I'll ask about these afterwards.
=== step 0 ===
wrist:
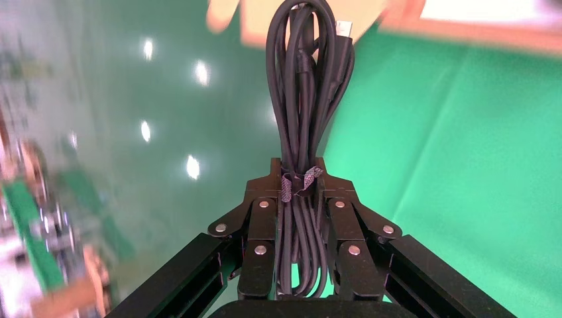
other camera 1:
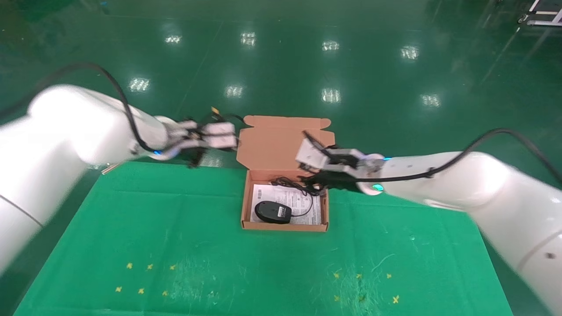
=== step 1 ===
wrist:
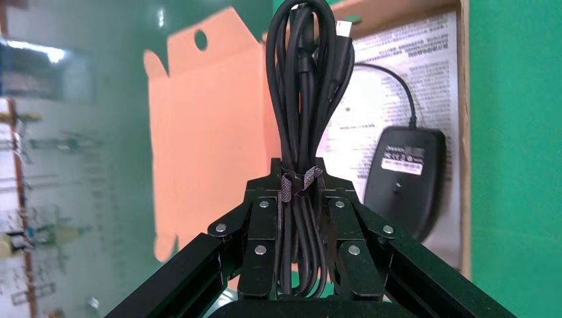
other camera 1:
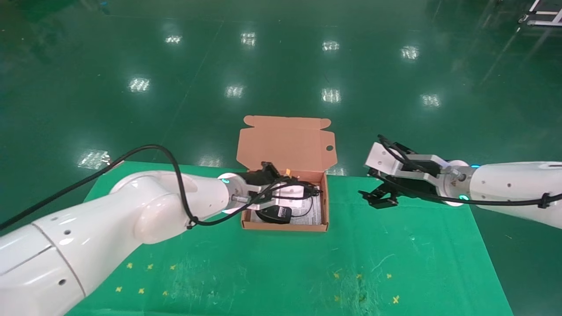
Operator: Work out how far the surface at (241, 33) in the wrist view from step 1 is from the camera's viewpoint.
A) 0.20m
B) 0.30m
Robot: B
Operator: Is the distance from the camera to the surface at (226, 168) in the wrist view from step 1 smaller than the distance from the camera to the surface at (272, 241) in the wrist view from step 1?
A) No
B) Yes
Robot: A
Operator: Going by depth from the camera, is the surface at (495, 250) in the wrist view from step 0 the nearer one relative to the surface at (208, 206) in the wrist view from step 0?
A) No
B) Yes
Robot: B
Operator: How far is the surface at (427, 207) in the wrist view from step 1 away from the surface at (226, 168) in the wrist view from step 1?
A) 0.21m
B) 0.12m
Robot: A
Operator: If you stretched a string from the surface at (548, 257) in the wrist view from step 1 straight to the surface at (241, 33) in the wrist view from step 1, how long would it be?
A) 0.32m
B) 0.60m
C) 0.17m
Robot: A
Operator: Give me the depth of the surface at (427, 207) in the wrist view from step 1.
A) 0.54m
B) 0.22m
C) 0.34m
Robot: B
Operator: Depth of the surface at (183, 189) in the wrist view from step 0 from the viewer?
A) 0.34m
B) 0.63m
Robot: B
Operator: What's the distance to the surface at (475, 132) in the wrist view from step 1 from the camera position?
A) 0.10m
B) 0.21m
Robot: B
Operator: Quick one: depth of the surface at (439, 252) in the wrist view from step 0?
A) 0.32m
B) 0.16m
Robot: A
